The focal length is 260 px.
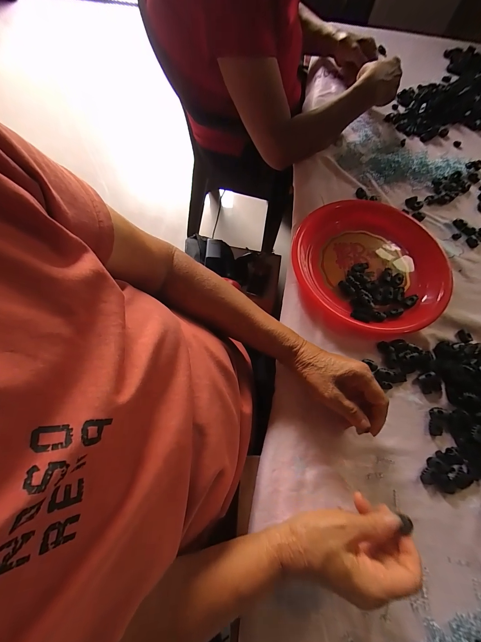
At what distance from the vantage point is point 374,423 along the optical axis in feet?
1.029

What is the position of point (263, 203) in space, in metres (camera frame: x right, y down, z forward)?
(0.087, -0.444, 1.013)

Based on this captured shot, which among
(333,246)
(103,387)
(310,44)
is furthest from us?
(310,44)

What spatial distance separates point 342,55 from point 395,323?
2.378ft

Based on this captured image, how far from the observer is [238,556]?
249 millimetres

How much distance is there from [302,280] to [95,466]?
14.35 inches

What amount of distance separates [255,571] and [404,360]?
325 millimetres

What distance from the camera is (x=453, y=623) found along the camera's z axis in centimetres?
27.5

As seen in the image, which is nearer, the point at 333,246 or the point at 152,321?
the point at 152,321

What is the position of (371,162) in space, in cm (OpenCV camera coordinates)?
(27.4, -32.9, 56.4)

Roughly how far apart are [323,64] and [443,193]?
1.636 ft

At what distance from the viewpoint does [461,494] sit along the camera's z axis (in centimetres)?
32.9

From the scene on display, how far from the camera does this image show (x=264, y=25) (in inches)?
21.15

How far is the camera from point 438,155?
1.908 ft

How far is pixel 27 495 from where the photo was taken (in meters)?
0.123

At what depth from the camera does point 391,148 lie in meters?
0.586

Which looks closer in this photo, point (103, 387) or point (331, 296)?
point (103, 387)

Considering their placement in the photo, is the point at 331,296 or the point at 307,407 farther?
the point at 331,296

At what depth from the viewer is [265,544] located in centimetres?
24.8

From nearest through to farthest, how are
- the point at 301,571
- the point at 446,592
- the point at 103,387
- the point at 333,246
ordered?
the point at 103,387, the point at 301,571, the point at 446,592, the point at 333,246

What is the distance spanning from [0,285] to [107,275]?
68 millimetres

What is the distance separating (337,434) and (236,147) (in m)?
0.693

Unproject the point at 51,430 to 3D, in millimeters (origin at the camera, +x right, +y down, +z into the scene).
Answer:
(-108, 63, 144)
